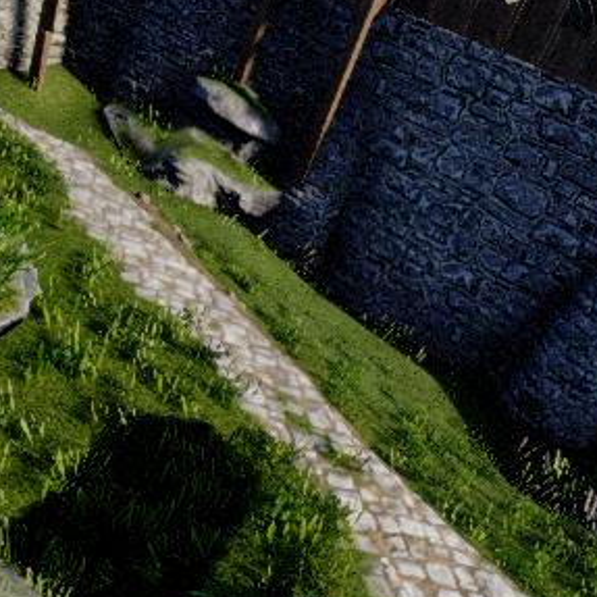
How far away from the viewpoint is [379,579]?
287 inches

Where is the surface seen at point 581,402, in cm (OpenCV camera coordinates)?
(664, 243, 1570)

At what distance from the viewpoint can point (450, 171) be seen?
57.8ft

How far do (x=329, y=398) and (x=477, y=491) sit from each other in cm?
298

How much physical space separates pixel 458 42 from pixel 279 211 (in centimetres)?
643

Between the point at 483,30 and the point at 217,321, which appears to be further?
the point at 483,30

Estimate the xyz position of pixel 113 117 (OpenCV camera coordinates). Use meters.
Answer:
(-5.43, -5.31, 19.40)

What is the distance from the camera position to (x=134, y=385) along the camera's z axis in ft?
27.8

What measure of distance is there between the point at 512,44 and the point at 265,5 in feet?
21.8

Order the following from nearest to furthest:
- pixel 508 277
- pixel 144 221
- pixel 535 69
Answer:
1. pixel 144 221
2. pixel 535 69
3. pixel 508 277

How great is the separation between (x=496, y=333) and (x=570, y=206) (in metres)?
3.81

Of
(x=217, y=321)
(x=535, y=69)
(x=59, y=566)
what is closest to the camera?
(x=59, y=566)

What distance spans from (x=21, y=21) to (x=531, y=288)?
51.9 ft

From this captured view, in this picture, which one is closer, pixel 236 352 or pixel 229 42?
pixel 236 352

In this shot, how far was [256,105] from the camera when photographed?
61.4 feet

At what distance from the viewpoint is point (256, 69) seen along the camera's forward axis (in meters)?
19.0

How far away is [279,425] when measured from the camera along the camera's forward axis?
9004 mm

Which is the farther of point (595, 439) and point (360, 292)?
point (360, 292)

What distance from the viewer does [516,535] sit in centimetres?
1016

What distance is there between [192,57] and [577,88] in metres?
10.5

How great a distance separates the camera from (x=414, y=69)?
1754cm

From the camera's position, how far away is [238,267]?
1535 centimetres

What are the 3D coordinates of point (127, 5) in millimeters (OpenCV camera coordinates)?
(-5185, -8916, 20074)
